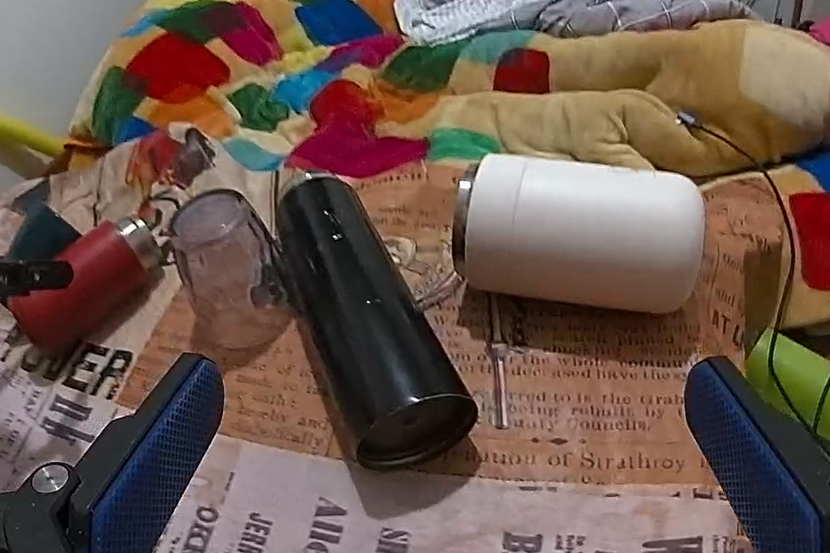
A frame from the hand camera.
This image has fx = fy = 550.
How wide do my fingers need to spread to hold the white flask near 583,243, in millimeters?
Around 80 mm.
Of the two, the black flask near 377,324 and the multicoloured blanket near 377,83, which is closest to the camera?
The black flask.
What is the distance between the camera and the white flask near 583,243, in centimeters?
Around 29 cm.
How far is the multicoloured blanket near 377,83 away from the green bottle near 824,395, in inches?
Around 28 in.
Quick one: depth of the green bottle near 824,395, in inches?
Around 15 in.
